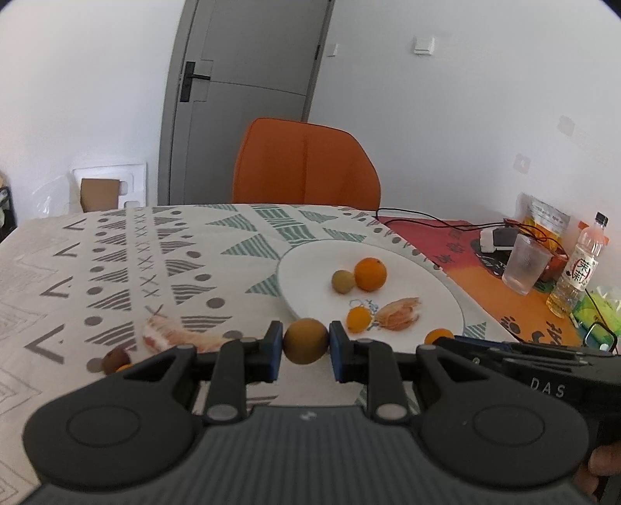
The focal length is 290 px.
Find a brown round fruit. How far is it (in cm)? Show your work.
Pixel: (305, 342)
Edges: (305, 318), (305, 364)
Apparent size = 364 − 318 = 46 px
True size ≈ 2.2 cm
Distance from the camera = focal length × true size / apparent size = 290 × 2.2 / 46 = 13.9 cm
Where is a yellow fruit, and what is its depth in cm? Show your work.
Pixel: (344, 281)
Edges: (331, 282), (355, 282)
Apparent size = 355 − 331 = 24 px
True size ≈ 2.7 cm
Distance from the camera = focal length × true size / apparent size = 290 × 2.7 / 24 = 32.6 cm
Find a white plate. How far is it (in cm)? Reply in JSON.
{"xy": [307, 269], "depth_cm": 32.4}
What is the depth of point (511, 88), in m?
0.62
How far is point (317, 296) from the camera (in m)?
0.31
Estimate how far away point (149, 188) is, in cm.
145.9
